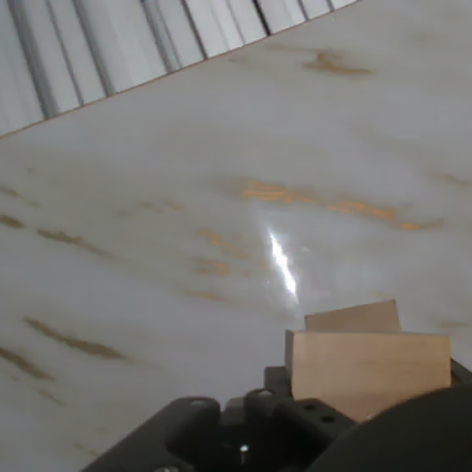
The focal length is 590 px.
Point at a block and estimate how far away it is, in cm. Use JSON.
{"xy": [370, 319], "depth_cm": 30.6}
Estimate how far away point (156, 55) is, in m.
0.404
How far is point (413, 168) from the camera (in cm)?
37.0
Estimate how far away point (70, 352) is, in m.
0.370
